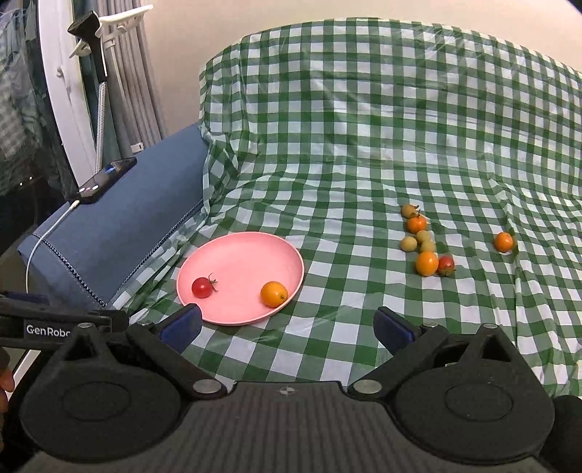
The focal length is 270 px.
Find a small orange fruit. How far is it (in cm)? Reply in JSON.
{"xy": [273, 293], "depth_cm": 36.3}
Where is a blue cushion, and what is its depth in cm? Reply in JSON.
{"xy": [83, 261], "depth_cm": 31.1}
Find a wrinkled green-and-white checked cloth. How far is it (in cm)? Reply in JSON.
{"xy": [330, 125], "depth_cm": 65.7}
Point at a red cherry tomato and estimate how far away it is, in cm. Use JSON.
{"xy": [203, 286], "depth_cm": 39.0}
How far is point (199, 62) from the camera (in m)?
0.841
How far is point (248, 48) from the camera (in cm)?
63.4
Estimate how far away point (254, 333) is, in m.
0.347
